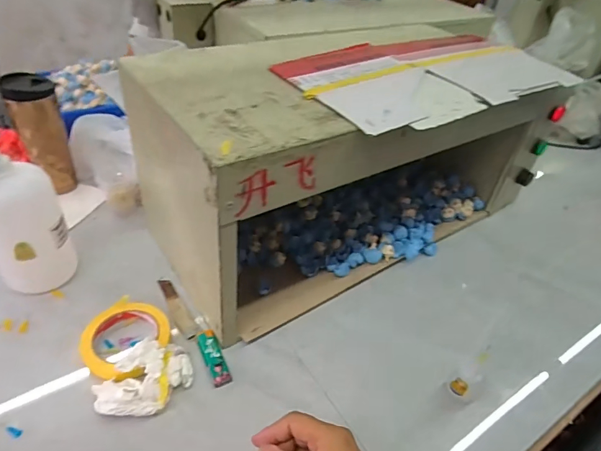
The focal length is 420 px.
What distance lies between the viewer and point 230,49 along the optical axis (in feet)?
1.958

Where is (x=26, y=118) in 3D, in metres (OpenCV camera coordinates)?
(-0.431, -0.168, 0.655)

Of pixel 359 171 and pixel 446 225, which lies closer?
pixel 359 171

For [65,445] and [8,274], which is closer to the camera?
[65,445]

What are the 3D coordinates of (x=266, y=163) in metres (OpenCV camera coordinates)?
(-0.033, -0.060, 0.401)

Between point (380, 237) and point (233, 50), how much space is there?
36.7cm

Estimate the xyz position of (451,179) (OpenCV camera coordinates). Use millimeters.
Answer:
(300, -91, 830)

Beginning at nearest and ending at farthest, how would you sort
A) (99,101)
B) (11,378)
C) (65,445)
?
(65,445) → (11,378) → (99,101)

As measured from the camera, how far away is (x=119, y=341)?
1.768 feet

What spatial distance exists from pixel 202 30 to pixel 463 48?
0.476 metres

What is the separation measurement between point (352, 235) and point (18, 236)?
473 millimetres

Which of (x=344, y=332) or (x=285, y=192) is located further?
(x=344, y=332)

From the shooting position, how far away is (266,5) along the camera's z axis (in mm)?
810

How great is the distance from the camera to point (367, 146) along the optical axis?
0.472 meters

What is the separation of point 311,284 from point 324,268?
0.041m

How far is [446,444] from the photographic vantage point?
0.488 m

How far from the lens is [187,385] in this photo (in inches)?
19.54

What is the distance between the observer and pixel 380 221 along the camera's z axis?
71.4 centimetres

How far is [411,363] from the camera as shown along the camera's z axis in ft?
1.789

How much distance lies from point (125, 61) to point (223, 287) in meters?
0.302

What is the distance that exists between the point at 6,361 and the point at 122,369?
17.6cm

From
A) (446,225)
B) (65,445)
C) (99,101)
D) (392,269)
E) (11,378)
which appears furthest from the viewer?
(99,101)

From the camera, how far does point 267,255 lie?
0.649m
